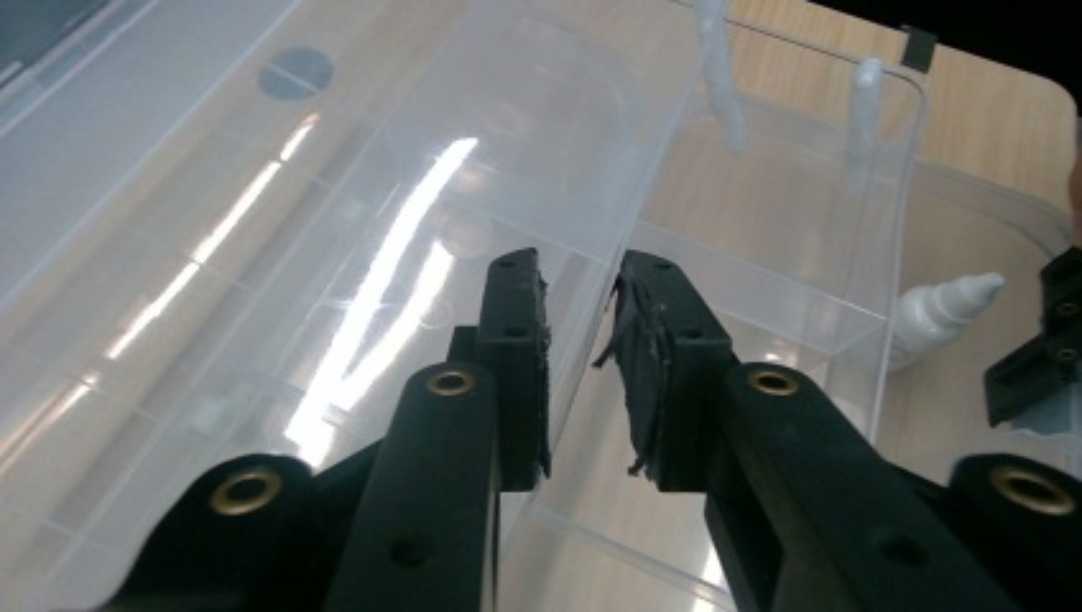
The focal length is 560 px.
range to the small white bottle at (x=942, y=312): 0.249 metres
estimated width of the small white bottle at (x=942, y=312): 0.026 metres
